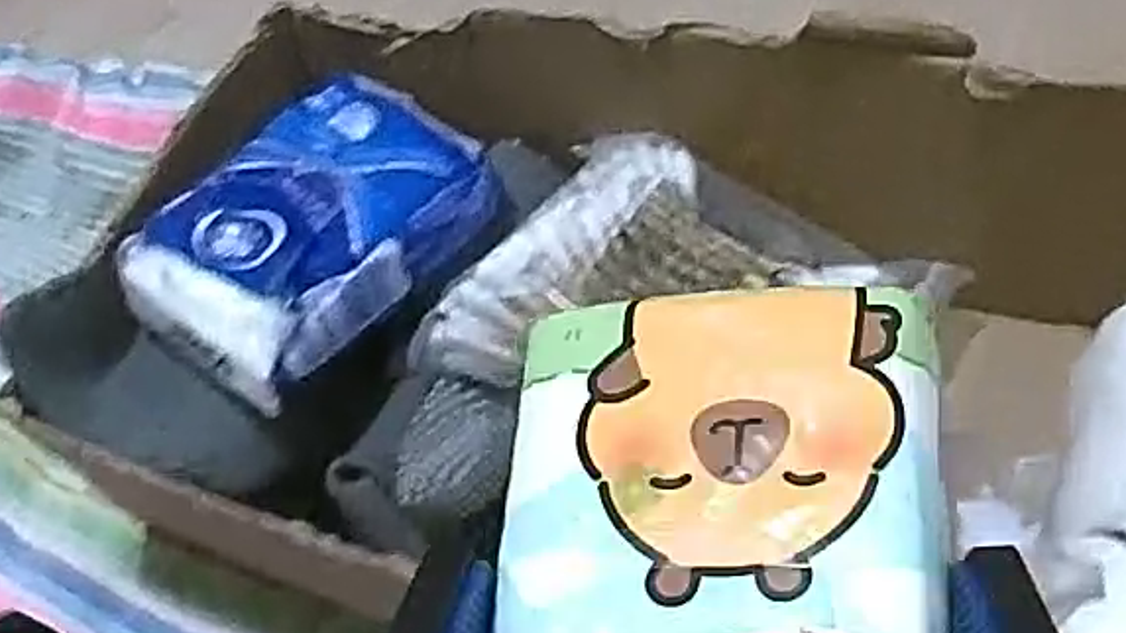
After a 180-degree roll of the camera about its lens axis, is the cartoon capybara pictured to the left or right of the blue tissue pack? -> left
Suppose the cartoon capybara is moved to where the blue tissue pack now sits. Which way does it go in the image, right or left? -> left
